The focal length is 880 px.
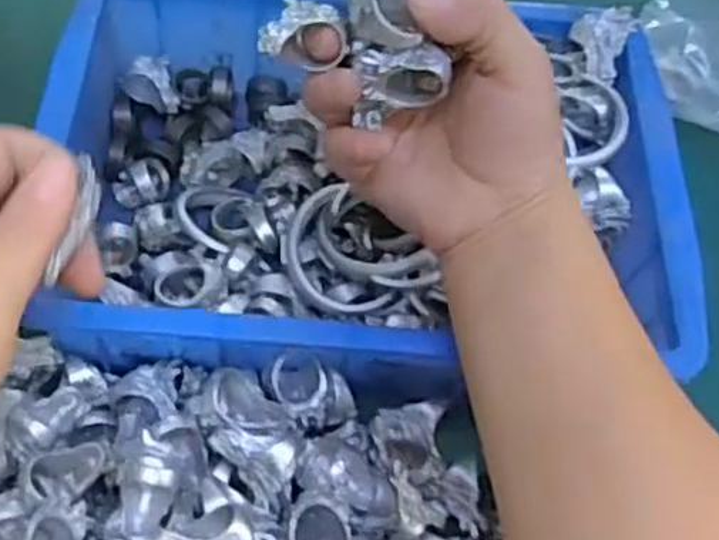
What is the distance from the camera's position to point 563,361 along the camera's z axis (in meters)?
0.32

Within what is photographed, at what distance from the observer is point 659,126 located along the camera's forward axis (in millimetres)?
441

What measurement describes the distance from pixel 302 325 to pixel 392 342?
0.04 meters

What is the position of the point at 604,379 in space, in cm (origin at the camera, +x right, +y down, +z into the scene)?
(8.3, 3.7, 31.3)

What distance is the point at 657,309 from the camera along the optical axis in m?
0.41

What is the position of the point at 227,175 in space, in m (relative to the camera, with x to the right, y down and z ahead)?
(-0.073, -0.052, 0.478)

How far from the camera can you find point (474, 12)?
31.3 centimetres

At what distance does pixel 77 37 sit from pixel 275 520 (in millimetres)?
251

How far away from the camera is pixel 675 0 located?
577 millimetres

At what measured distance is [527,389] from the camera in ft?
1.04

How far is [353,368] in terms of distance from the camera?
0.41 meters

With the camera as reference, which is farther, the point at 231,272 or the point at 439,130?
the point at 231,272

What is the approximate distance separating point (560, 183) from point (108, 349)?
0.698 ft

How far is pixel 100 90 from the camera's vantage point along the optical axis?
452 millimetres

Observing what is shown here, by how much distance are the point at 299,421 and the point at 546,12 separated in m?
0.26

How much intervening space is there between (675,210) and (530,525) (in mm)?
181

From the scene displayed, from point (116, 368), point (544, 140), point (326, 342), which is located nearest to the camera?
point (544, 140)

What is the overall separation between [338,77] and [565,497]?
16.4 cm

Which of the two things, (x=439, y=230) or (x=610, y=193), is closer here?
(x=439, y=230)

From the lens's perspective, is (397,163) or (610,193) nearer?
(397,163)

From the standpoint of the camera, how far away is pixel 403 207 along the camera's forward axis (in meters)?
0.35

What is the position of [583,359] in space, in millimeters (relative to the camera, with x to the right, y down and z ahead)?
(77, 31, 315)

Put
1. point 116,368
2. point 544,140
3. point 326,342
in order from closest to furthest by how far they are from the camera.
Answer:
point 544,140
point 326,342
point 116,368
